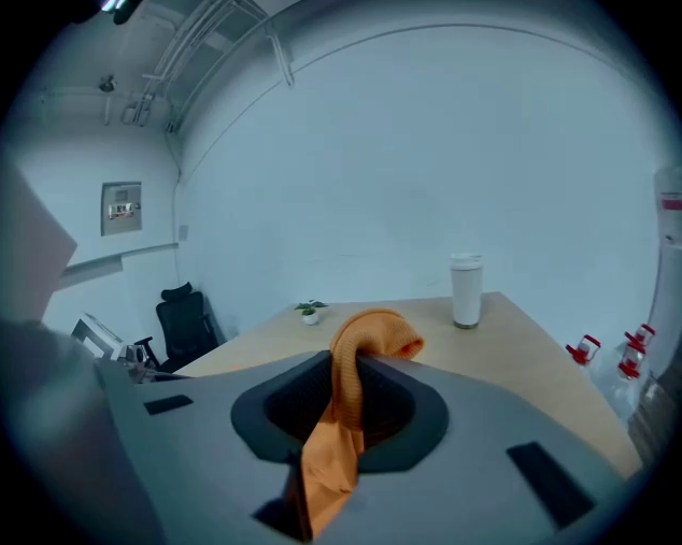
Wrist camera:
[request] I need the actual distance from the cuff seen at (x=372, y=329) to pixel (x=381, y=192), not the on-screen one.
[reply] approximately 0.614 meters
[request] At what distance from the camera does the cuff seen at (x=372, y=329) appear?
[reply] approximately 0.116 meters
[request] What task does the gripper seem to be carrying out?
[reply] Picking up or holding orange fabric
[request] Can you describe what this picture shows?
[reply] A gripper holds a piece of orange ribbed fabric in front of a light wooden table with a white cup and a small potted plant, in a room with pale walls and a black office chair.
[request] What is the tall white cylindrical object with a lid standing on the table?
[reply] A tumbler or travel cup
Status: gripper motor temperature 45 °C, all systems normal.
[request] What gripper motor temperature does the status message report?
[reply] The gripper motor temperature is 45 °C.
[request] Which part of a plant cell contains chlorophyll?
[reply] The chloroplast
